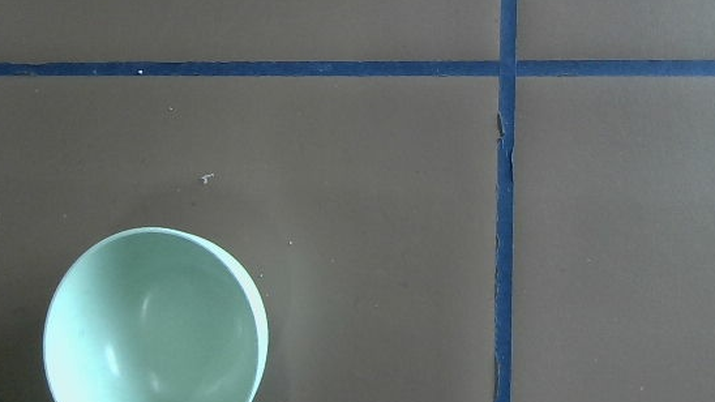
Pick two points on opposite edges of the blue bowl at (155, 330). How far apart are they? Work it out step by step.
Actual span: about 13.6 cm
Edge pixels: (45, 334), (266, 334)
Span in the image = 266 - 45 = 221 px
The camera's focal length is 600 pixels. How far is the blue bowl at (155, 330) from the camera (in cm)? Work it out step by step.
Depth = focal length * actual span / span in the image = 600 * 13.6 / 221 = 36.9 cm
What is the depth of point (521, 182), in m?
0.378
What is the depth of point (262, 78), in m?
0.409
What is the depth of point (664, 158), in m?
0.367
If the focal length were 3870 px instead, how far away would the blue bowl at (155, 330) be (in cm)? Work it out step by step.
Depth = focal length * actual span / span in the image = 3870 * 13.6 / 221 = 238.2 cm
